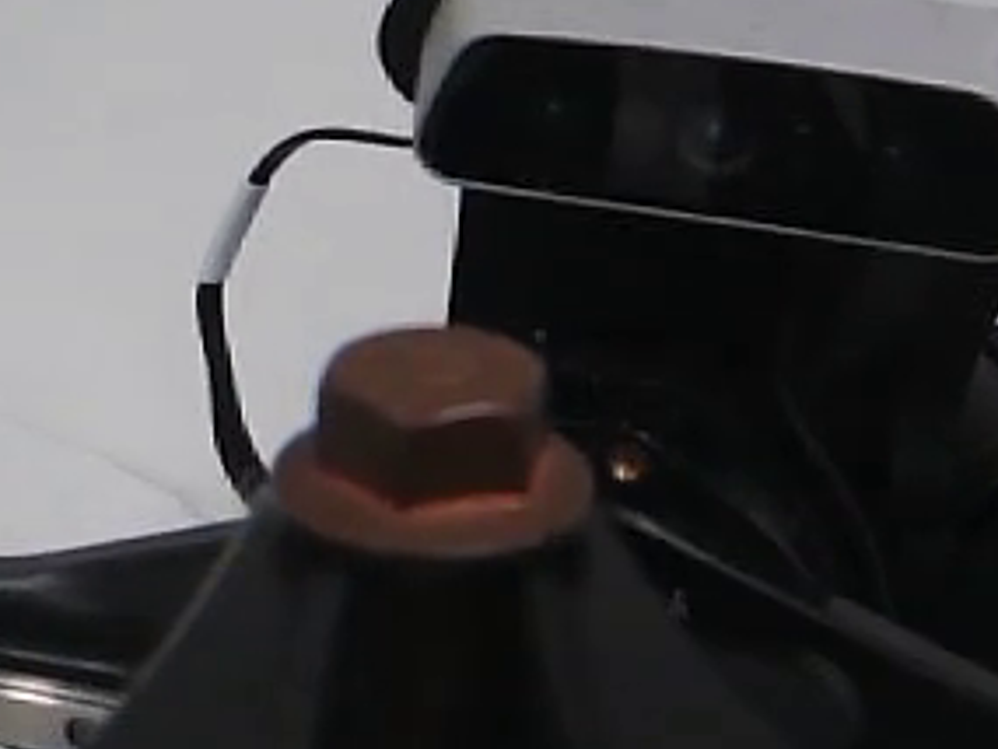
estimated depth of the coppery bolt near (428, 414) (centimetres):
9.6
the coppery bolt near (428, 414) width (real) (centimetres):
1.3
